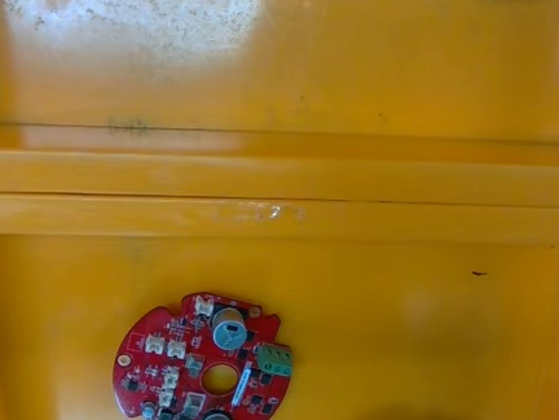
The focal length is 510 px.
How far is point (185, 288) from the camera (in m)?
0.259
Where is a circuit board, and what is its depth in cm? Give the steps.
Location: (162, 368)
Edge pixels: (114, 370), (290, 370)
Size in the image = 290 − 114 = 176 px
True size ≈ 8.9 cm
Distance = focal length × true size / size in the image = 510 × 8.9 / 176 = 25.8 cm
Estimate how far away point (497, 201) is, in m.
0.190
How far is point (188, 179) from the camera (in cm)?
18.2
